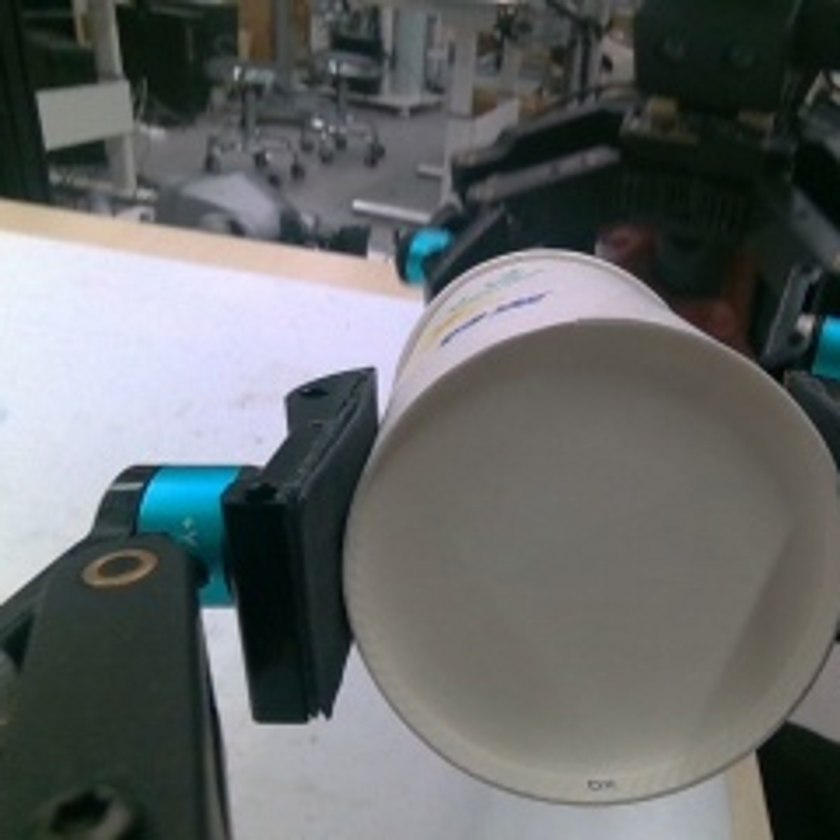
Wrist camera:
(1) Planning a pinch grasp: is the white paper cup narrower than the 4 cm finger gap?
Solution: no
(2) At what distance from the camera does the white paper cup appear (cm)? Use a full sentence.
Solution: The range from the camera to the white paper cup is 8.5 cm.
